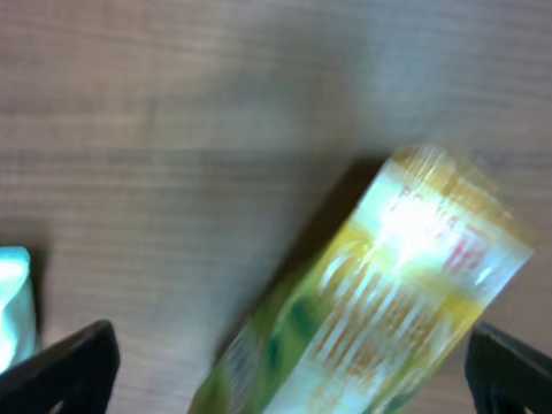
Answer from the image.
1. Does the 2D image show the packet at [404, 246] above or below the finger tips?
In the 2D image, the packet at [404, 246] is above the finger tips.
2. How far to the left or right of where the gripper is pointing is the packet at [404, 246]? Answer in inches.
My estimate is 1.3 in to the right.
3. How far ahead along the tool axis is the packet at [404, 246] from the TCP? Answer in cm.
Around 2.3 cm forward.
